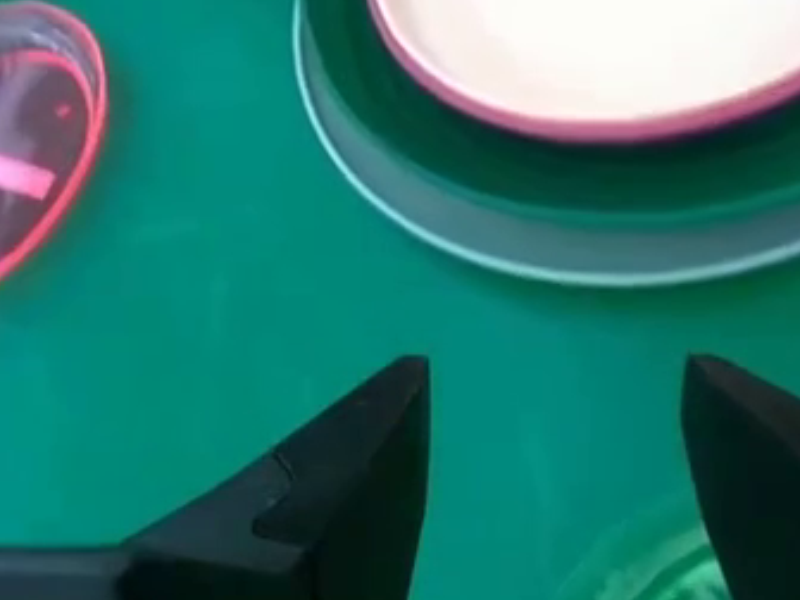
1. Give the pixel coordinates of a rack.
There isn't a rack in this view.
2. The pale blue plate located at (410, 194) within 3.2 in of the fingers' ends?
No
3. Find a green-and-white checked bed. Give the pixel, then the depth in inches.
This image doesn't seem to have a green-and-white checked bed in it.
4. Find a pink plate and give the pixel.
(432, 60)
